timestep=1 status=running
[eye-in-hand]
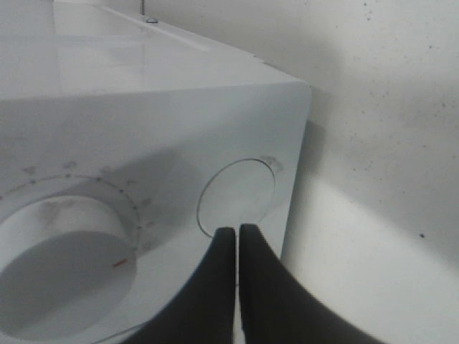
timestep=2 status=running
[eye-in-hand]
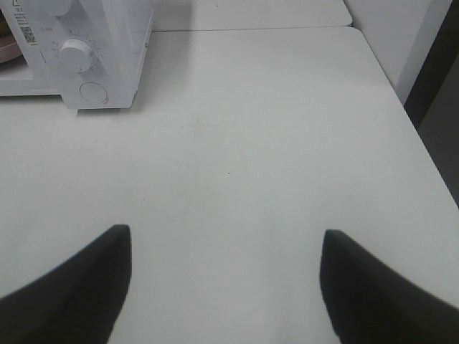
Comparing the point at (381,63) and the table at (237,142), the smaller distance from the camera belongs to the table at (237,142).
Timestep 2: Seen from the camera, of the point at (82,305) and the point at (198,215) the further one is the point at (198,215).
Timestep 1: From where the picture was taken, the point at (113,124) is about 3.8 inches away.
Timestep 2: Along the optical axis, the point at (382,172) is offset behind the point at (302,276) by 3.3 inches.
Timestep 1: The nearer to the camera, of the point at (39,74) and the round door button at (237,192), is the point at (39,74).
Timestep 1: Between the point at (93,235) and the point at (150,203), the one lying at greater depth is the point at (150,203).
